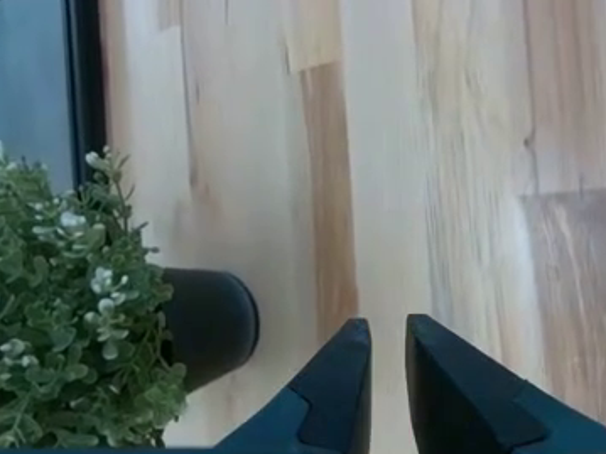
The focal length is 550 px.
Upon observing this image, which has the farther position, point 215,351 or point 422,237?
point 215,351

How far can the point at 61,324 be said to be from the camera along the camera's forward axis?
0.674 feet

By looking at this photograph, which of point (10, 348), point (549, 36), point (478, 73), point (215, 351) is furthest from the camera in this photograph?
point (215, 351)

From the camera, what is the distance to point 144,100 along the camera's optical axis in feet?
1.354

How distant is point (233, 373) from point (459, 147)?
0.683ft

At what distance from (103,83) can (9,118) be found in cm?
216.5

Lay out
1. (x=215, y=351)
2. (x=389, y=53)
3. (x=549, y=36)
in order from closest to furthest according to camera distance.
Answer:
(x=549, y=36), (x=389, y=53), (x=215, y=351)

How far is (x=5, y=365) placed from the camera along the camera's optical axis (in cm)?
19.3

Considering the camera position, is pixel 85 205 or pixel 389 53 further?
pixel 389 53

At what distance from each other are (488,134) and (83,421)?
0.212 metres

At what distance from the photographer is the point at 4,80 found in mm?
2325

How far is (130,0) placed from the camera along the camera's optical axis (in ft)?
1.381

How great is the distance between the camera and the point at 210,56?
368mm

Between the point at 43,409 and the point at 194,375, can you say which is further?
the point at 194,375

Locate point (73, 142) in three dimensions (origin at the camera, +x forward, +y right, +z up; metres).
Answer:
(0.441, -0.179, 0.066)

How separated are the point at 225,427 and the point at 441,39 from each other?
10.89 inches

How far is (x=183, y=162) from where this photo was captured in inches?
15.26

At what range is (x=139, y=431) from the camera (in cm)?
21.9

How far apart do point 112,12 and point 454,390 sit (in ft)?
1.461

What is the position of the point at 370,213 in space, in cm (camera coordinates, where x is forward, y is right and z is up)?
(29.5, 3.7, 0.7)

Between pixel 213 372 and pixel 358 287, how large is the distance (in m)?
0.101

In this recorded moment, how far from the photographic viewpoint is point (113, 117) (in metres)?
0.437

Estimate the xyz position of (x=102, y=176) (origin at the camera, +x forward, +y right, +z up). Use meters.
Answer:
(0.252, -0.090, 0.023)
